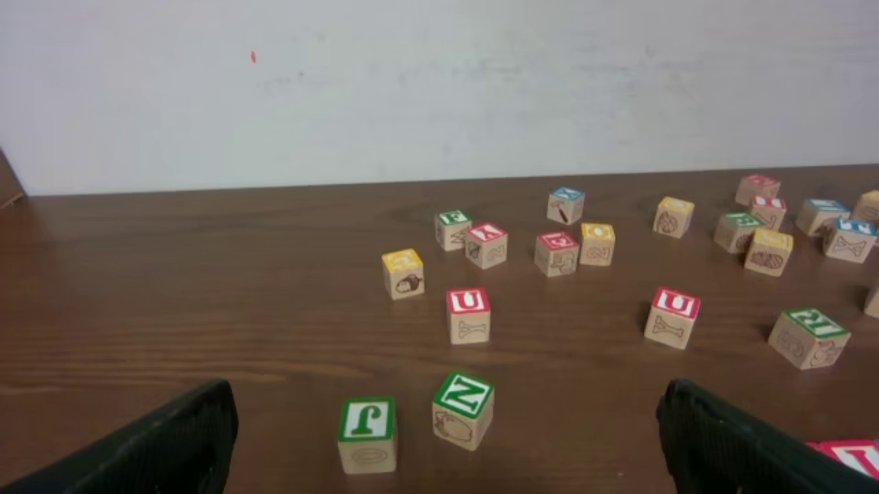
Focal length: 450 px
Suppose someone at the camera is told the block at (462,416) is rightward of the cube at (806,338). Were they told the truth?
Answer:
No.
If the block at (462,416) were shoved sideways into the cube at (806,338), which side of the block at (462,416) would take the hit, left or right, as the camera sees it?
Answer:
Right.
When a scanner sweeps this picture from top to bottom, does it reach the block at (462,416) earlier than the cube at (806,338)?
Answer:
No.
